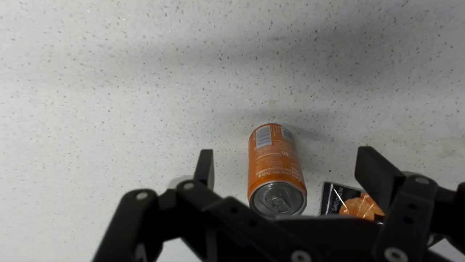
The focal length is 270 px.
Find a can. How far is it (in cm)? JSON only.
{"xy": [275, 157], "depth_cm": 26.0}
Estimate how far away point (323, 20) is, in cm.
26.0
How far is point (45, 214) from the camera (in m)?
0.423
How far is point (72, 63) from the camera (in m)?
0.291
